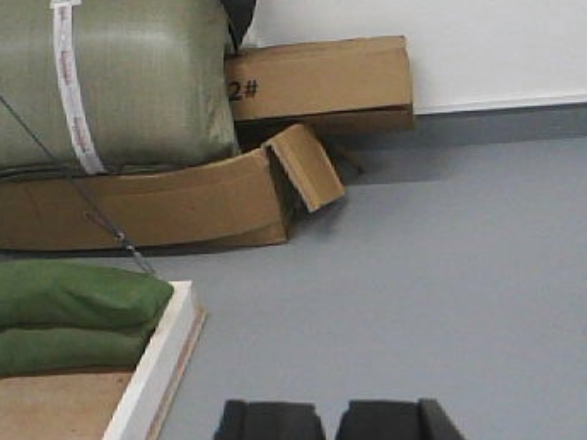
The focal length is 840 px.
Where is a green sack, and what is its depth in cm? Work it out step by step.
Location: (11, 292)
Endpoints: (46, 260), (46, 324)
Apparent size = 324 - 260 = 64 px
Real size ≈ 13.0 cm
Distance from the camera = focal length * real size / apparent size = 840 * 13.0 / 64 = 170.6 cm
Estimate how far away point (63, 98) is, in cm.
189.7
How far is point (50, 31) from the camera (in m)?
1.92
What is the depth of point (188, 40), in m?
1.95
